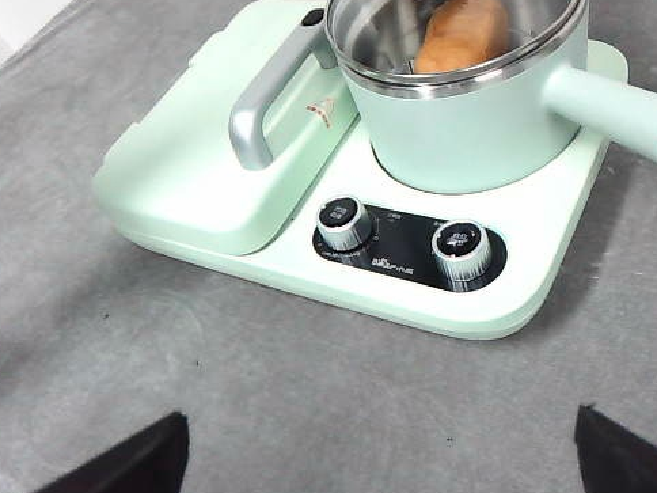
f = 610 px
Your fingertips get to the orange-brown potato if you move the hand 5.3 cm right, 8.0 cm up and 29.8 cm forward.
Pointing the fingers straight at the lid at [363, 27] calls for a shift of 1.2 cm left and 8.3 cm up.
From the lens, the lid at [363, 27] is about 40.5 cm away.
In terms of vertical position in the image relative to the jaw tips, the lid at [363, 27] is further up.
